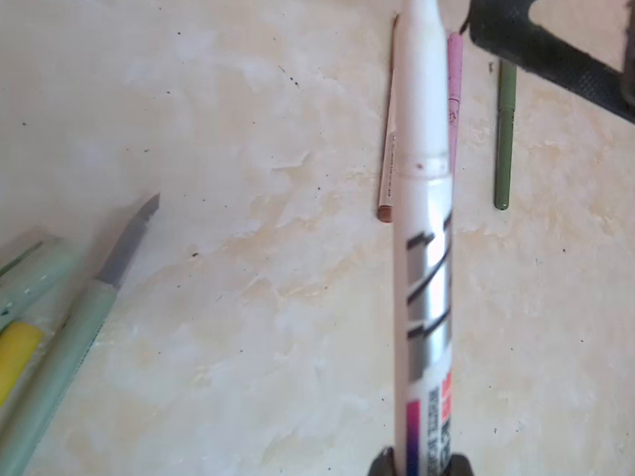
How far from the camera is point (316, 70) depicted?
0.954ft

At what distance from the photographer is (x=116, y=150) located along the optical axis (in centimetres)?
23.1

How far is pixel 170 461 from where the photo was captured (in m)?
0.224

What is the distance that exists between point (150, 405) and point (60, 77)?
0.131 metres

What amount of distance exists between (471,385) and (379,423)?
0.079m

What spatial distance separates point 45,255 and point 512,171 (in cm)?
31.5

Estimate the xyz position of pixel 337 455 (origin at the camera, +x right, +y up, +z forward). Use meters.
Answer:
(0.013, -0.103, 0.261)

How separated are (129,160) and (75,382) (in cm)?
8.6

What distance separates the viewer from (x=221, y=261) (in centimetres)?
24.6

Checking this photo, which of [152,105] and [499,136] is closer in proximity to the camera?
[152,105]

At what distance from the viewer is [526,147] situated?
0.394 metres

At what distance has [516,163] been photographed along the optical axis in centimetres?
38.3

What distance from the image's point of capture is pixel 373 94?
310mm

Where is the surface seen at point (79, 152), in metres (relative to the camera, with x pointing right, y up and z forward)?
(-0.094, 0.034, 0.223)

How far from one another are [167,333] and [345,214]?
0.356 ft

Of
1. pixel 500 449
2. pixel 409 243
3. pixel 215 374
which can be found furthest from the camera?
pixel 500 449

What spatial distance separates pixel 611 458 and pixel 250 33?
417 mm

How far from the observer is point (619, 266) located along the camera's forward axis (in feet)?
1.475

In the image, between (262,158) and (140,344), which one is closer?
(140,344)

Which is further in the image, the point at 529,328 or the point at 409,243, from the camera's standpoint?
the point at 529,328

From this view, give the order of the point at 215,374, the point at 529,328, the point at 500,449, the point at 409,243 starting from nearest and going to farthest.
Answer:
1. the point at 409,243
2. the point at 215,374
3. the point at 500,449
4. the point at 529,328

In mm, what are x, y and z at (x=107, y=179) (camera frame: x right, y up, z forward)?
(-85, 24, 227)

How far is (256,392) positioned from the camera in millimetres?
245
